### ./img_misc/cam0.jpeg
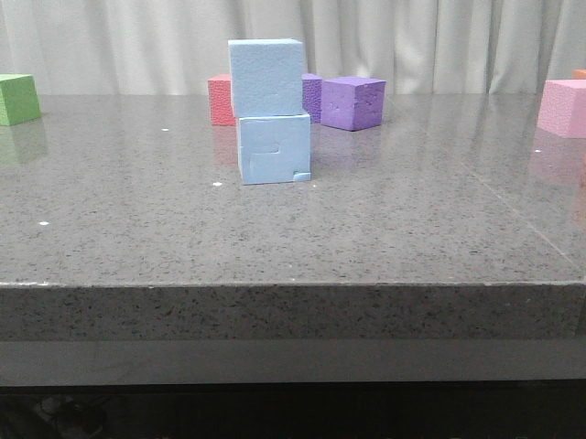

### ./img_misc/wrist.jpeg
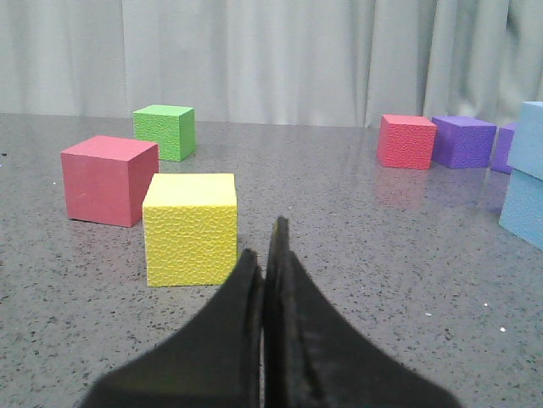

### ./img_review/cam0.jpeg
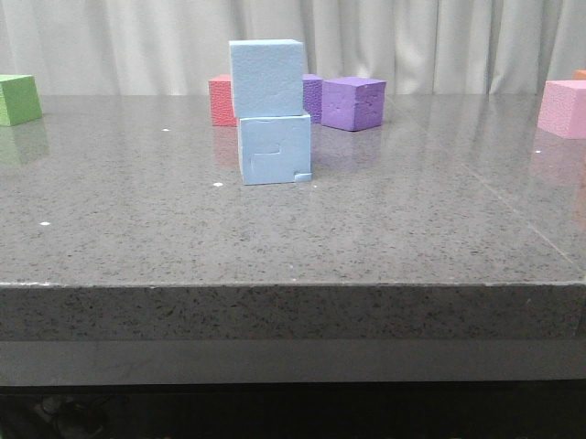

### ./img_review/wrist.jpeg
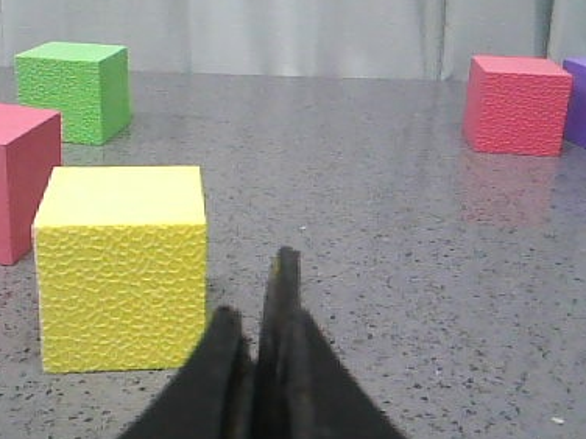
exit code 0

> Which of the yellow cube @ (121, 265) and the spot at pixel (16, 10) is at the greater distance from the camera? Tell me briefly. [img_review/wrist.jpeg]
That's the spot at pixel (16, 10).
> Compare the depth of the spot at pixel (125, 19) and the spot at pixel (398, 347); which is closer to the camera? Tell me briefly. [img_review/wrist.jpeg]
Should be the spot at pixel (398, 347).
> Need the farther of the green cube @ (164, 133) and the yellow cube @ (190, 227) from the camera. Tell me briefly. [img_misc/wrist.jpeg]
My answer is the green cube.
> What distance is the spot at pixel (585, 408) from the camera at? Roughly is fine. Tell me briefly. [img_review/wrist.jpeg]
28 centimeters or so.
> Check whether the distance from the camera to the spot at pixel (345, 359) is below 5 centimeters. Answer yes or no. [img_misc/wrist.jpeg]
no
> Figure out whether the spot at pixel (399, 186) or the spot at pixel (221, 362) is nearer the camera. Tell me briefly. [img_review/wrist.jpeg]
Pretty sure it's the spot at pixel (221, 362).
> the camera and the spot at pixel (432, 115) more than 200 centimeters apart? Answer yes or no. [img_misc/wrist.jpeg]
no
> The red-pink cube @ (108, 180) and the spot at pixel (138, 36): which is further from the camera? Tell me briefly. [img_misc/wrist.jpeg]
The spot at pixel (138, 36) lies farther out.
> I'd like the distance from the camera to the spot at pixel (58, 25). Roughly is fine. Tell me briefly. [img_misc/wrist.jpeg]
It's 72 centimeters away.
